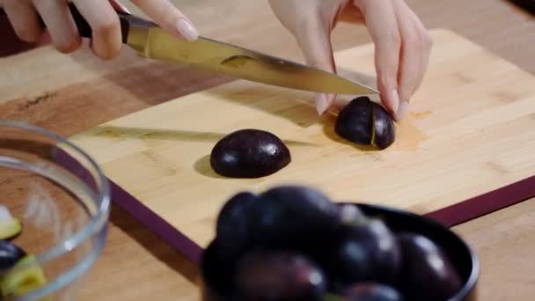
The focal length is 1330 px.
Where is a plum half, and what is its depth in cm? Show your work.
Location: (249, 154)
Edges: (210, 157), (289, 151)
Span in the image = √((289 − 210)² + (157 − 151)²) = 79 px
Actual span ≈ 5.4 cm
Distance from the camera = focal length × actual span / span in the image = 1330 × 5.4 / 79 = 90.9 cm
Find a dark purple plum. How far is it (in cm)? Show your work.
Location: (293, 218)
Edges: (251, 219), (338, 217)
Span in the image = √((338 − 251)² + (219 − 217)²) = 87 px
Actual span ≈ 4.3 cm
Distance from the camera = focal length × actual span / span in the image = 1330 × 4.3 / 87 = 65.7 cm
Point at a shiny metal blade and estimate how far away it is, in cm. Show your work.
Location: (238, 62)
Edges: (128, 38), (377, 92)
Span in the image = √((377 − 128)² + (92 − 38)²) = 255 px
Actual span ≈ 18.9 cm
Distance from the camera = focal length × actual span / span in the image = 1330 × 18.9 / 255 = 98.6 cm
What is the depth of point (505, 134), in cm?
97.6
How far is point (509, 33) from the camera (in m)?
1.19
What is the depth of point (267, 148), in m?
0.91
